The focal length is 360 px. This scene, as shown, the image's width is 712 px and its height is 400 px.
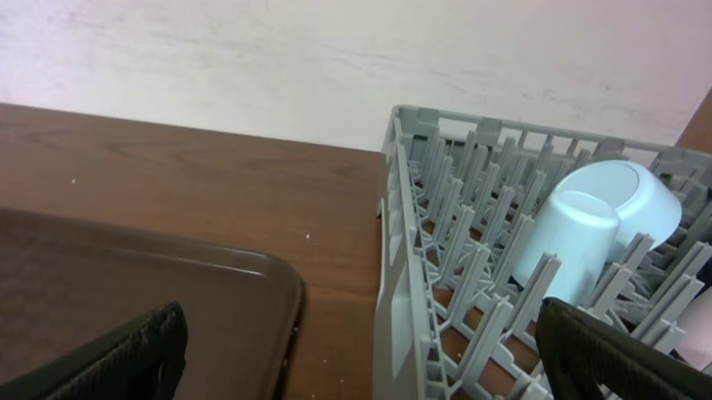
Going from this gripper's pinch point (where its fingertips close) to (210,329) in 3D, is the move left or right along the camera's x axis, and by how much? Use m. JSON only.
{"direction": "left", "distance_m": 0.109}

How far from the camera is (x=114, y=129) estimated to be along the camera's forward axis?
0.55 m

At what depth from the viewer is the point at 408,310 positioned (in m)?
0.21

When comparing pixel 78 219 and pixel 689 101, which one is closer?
pixel 78 219

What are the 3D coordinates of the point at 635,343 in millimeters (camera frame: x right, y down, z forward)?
(55, 28, 69)

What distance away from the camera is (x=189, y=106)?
23.12 inches

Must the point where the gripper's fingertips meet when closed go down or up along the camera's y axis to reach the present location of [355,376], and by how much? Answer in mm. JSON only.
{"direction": "down", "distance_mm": 95}

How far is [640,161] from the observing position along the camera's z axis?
56.2 centimetres

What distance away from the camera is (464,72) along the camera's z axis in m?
0.56

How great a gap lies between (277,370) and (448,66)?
0.49 metres

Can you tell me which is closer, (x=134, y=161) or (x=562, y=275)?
(x=562, y=275)

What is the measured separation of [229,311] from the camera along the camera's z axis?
293mm

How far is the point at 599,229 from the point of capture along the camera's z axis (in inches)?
11.33

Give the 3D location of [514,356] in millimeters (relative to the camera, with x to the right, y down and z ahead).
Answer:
(132, 128, 291)

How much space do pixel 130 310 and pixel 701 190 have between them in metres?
0.72

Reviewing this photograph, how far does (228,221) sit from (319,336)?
17.7cm

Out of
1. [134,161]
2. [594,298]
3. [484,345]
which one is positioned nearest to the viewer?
[484,345]

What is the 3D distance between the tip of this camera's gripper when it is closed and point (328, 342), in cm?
20.5

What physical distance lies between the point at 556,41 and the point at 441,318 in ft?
1.53

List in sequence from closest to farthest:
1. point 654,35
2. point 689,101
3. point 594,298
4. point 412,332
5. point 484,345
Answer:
point 412,332, point 484,345, point 594,298, point 654,35, point 689,101

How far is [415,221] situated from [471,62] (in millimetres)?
385

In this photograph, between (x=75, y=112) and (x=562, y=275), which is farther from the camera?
(x=75, y=112)

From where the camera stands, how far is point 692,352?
0.28m

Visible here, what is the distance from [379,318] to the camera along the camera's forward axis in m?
0.28

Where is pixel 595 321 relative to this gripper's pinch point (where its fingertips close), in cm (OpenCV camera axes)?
(5.4, -0.8, -1.6)

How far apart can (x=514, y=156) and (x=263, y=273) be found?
0.40 m

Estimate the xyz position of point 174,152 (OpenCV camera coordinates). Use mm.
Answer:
(-257, -66, 518)
